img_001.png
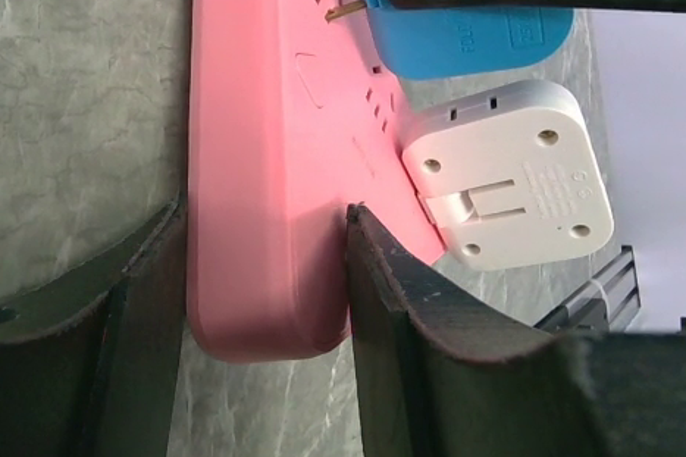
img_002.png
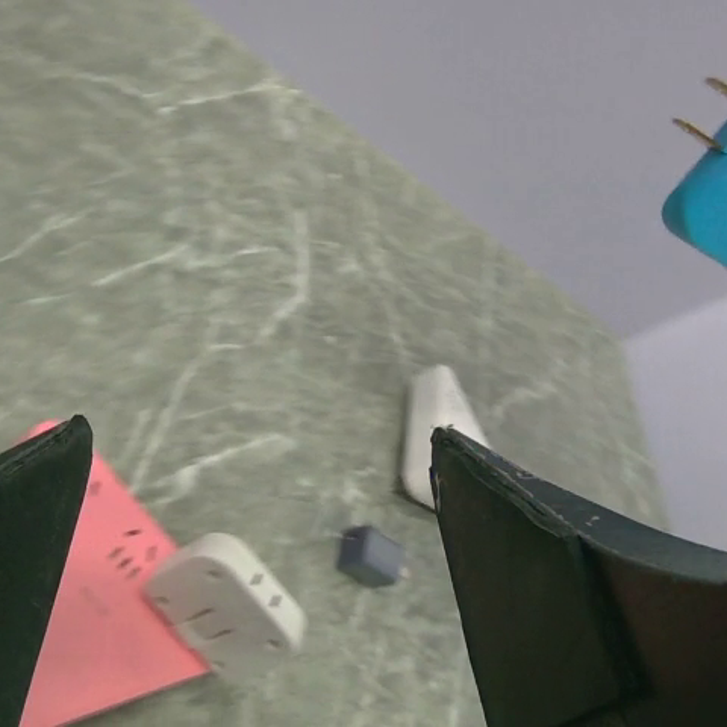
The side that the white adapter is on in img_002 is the left.
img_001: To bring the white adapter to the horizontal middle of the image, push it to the left.
